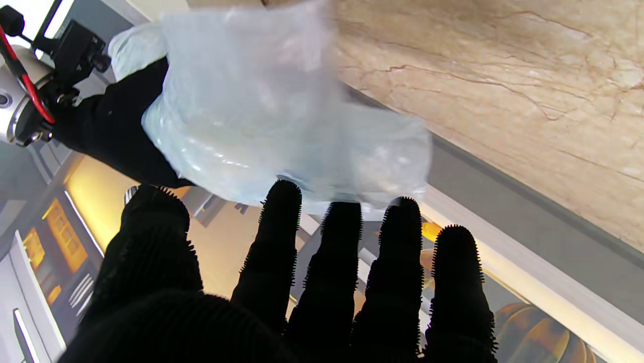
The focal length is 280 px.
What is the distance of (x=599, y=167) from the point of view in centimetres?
27.9

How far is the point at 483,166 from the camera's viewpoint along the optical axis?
0.455 metres

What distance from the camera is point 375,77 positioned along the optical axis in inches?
17.70

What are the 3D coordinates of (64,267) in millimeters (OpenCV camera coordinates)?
(-628, 192, 678)

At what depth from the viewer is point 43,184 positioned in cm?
78.2

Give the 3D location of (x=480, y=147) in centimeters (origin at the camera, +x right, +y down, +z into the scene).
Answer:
(25.6, -6.6, 42.5)

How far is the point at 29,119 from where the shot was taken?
21.4cm

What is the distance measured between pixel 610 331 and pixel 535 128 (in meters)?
0.306

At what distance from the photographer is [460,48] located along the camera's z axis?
26.0cm

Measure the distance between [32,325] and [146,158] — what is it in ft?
2.564

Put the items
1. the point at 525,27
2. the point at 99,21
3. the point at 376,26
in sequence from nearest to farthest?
the point at 525,27
the point at 376,26
the point at 99,21

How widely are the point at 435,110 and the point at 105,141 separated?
0.408m

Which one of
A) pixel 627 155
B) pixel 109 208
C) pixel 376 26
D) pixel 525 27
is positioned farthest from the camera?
pixel 109 208

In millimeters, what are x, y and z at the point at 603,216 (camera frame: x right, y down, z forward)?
(383, 34, 358)

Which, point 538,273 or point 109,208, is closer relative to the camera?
point 538,273

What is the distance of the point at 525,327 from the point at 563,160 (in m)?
0.239

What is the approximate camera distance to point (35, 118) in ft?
0.708

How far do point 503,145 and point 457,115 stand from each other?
73 mm

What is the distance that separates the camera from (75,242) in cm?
68.7

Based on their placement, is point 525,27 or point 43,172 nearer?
point 525,27

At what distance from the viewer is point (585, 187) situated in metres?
0.329

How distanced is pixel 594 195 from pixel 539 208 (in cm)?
9.0

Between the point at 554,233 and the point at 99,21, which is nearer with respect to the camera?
the point at 554,233
